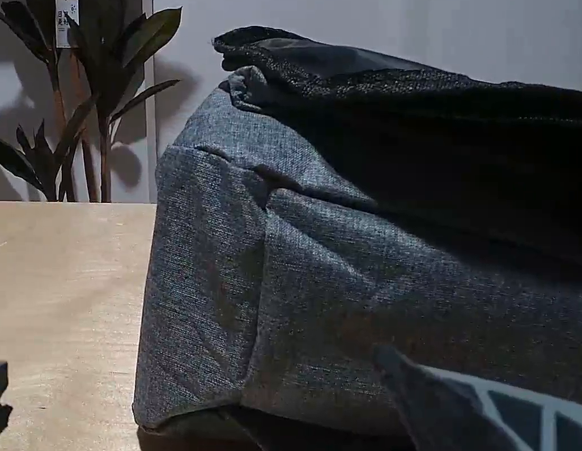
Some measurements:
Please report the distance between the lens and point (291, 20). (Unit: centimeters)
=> 169.1 cm, roughly.
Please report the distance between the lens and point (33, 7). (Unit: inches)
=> Roughly 48.5 in.
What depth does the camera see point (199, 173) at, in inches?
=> The depth is 8.1 in.
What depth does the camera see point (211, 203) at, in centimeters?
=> Maybe 20.5 cm.
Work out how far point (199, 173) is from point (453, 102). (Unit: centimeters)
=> 9.2 cm or so.
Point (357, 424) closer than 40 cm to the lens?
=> yep
